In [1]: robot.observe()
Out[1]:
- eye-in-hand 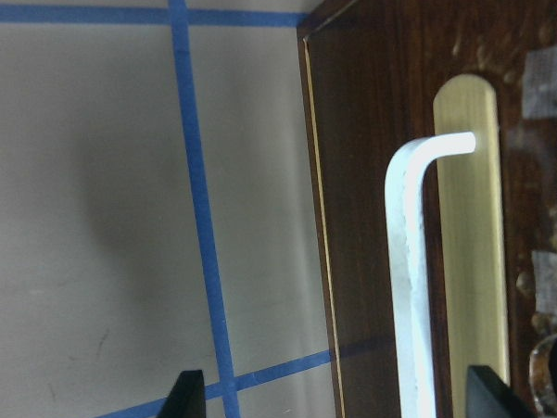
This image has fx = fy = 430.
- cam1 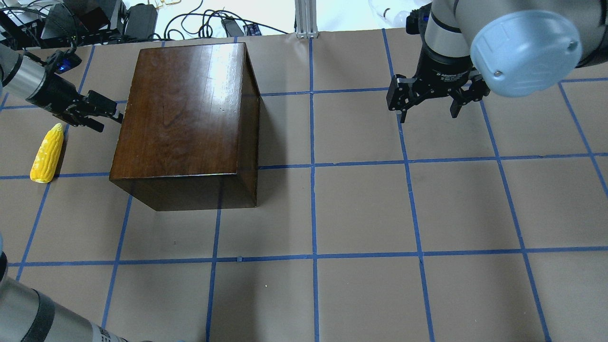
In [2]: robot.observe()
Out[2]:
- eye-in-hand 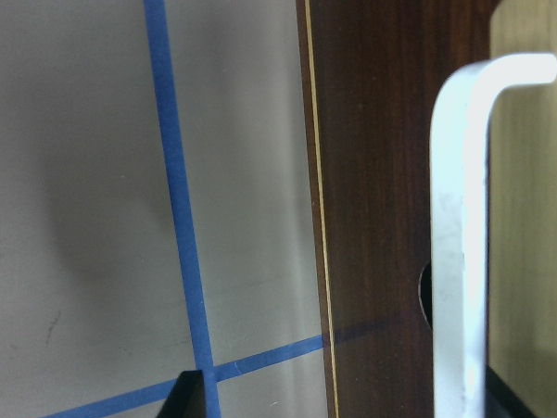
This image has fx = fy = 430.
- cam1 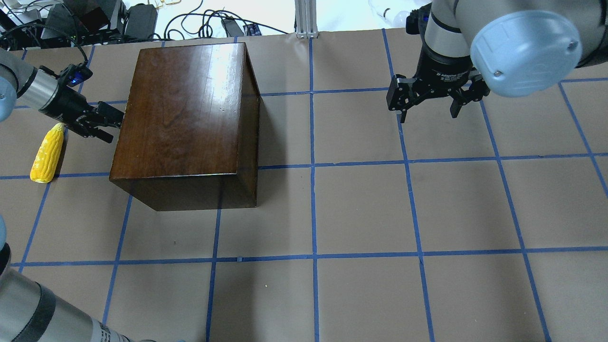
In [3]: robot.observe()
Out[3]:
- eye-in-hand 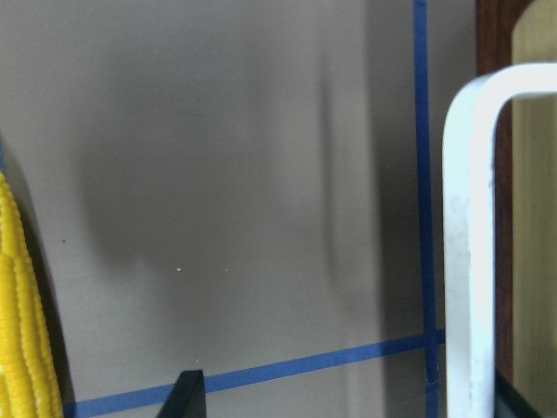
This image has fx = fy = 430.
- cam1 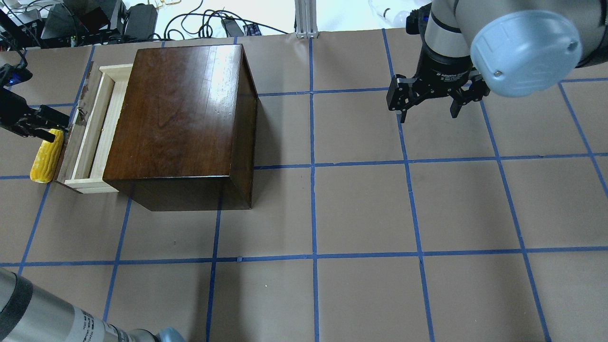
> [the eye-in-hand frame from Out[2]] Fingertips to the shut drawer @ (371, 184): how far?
The shut drawer @ (371, 184) is 9.1 centimetres away.
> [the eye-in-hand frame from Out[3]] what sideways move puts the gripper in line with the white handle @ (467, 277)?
About 3.6 centimetres to the right, I think.
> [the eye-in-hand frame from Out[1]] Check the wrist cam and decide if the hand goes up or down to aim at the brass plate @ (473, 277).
Up in the wrist-cam view.
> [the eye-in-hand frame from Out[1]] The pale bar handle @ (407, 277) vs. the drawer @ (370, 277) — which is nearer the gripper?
The pale bar handle is the nearer one.
